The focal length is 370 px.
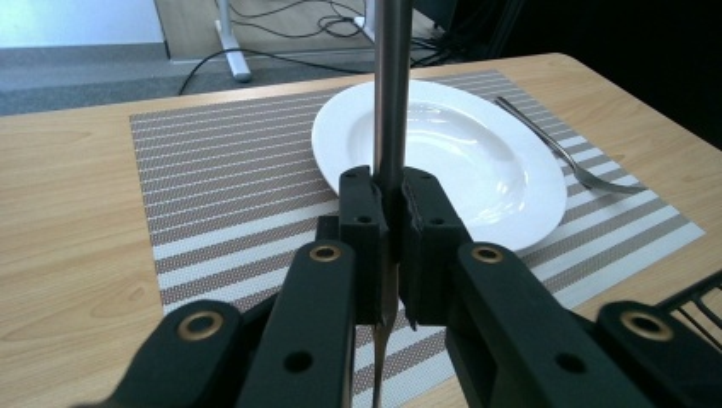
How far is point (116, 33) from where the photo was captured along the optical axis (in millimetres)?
1454

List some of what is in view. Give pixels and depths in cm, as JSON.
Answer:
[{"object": "fork", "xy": [571, 157], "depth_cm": 38.2}, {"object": "white plate", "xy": [475, 160], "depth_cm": 34.4}, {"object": "metal knife", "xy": [392, 84], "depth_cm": 8.7}, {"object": "striped placemat", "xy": [222, 179], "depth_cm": 29.1}]

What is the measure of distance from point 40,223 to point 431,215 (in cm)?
27.7

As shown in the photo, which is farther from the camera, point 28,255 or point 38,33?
point 38,33

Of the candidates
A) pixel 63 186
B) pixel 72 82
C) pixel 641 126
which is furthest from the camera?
pixel 72 82

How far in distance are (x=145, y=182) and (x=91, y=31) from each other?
160.1 cm

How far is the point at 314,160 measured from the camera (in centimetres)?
32.2

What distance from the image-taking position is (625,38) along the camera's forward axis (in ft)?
3.47

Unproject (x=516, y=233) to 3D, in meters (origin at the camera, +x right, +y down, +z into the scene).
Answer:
(0.108, 0.021, 0.257)

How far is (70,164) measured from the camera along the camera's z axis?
0.914 feet

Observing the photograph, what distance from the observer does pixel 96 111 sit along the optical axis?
322 millimetres

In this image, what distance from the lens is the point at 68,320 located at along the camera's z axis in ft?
0.67

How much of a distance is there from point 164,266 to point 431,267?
0.21 meters

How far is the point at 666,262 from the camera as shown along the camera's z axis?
0.31 metres

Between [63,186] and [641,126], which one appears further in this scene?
[641,126]

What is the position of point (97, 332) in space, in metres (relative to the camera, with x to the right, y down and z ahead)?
(-0.145, 0.071, 0.202)

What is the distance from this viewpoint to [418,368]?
0.708 feet

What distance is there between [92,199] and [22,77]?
1.53 meters
